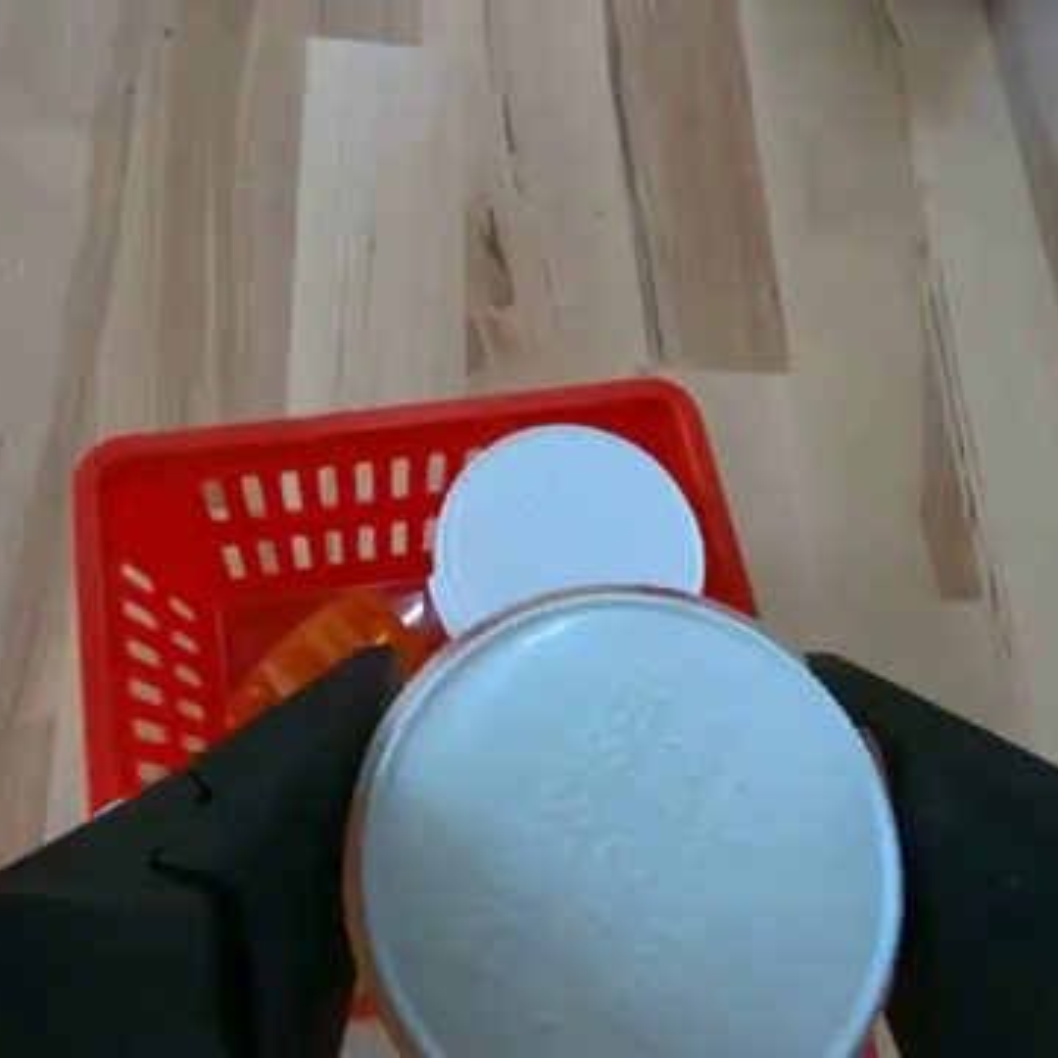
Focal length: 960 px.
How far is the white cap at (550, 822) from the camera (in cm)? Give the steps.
Real size ~ 4.2 cm
Edges: (360, 822), (891, 822)
Size in pixels = 891 - 360 = 531 px
Depth = focal length * real size / size in pixels = 960 * 4.2 / 531 = 7.6 cm
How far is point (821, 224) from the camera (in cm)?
27.6
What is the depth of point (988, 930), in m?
0.071
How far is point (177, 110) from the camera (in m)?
0.255
